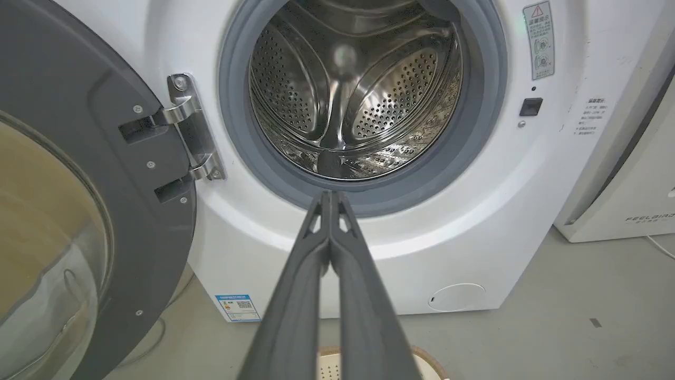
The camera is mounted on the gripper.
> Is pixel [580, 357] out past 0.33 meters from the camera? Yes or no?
yes
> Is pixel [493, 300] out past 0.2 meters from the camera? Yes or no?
yes
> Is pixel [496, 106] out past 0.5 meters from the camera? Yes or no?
no
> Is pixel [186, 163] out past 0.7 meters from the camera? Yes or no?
no
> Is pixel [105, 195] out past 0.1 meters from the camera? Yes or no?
yes
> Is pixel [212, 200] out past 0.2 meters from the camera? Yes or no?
yes
